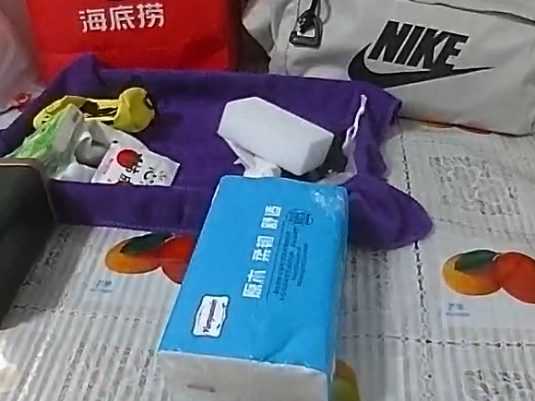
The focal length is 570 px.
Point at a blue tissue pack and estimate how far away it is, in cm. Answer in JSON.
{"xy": [250, 324], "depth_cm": 28.9}
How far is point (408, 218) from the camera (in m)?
0.424
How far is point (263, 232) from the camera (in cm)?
34.0
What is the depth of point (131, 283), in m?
0.395
